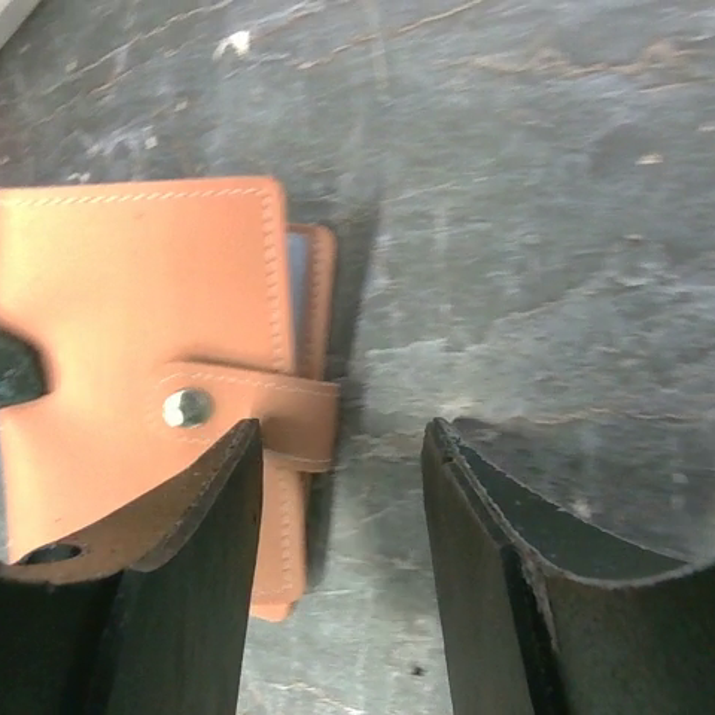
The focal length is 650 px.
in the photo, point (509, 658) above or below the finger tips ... Below
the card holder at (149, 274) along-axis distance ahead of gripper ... 2.5cm
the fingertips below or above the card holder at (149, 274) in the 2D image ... Below
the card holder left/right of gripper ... Left
